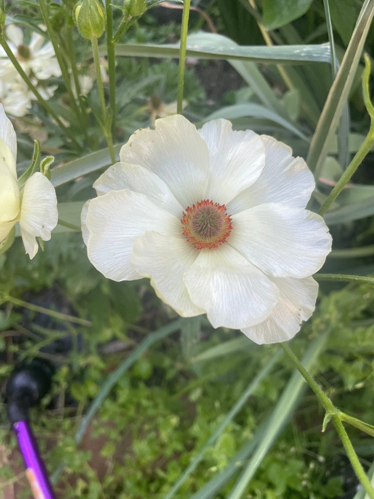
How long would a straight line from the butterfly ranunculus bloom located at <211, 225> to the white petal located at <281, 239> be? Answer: 1 inch
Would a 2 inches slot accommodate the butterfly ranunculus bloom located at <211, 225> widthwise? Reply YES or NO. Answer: NO
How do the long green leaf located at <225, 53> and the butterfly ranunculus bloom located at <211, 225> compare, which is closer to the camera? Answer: the butterfly ranunculus bloom
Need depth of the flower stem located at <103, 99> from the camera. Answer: 5 inches
